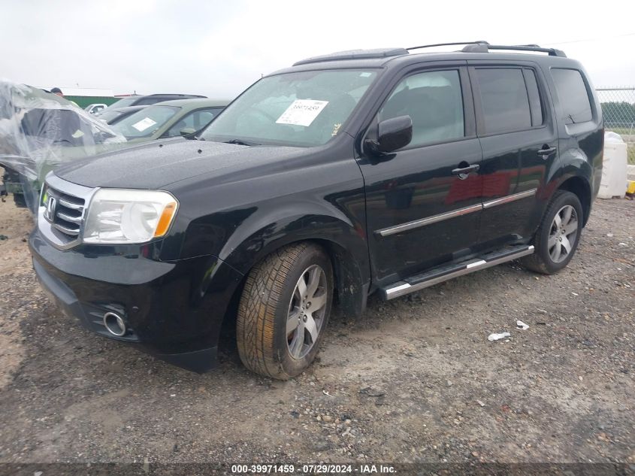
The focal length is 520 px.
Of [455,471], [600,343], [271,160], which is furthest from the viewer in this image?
[600,343]

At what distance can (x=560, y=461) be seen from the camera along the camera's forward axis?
240 centimetres

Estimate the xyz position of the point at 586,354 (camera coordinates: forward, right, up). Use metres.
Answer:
(3.42, 1.78, -0.77)

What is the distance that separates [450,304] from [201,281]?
239cm

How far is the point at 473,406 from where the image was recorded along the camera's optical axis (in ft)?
9.18

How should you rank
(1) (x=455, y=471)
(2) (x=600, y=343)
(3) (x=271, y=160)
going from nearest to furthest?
(1) (x=455, y=471) < (3) (x=271, y=160) < (2) (x=600, y=343)

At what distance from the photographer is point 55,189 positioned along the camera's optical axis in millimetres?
2869

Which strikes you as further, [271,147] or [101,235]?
[271,147]

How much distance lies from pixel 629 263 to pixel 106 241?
5.09m

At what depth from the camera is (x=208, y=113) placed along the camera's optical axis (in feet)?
23.9

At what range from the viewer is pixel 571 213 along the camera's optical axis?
482cm

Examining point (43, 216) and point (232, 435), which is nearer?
point (232, 435)

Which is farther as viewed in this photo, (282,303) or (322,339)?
(322,339)

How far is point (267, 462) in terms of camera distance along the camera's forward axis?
2330 mm

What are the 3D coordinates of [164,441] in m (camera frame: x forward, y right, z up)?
(2.44, -0.72, -0.96)

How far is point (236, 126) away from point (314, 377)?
73.5 inches

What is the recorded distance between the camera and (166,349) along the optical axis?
251cm

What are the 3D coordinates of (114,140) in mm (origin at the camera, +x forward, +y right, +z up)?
(6172, -2426, 1159)

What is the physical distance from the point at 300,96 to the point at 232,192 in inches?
52.0

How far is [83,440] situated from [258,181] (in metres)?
1.49

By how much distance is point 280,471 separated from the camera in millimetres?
2281

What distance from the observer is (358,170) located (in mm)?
3045

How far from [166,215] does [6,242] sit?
4.10 m
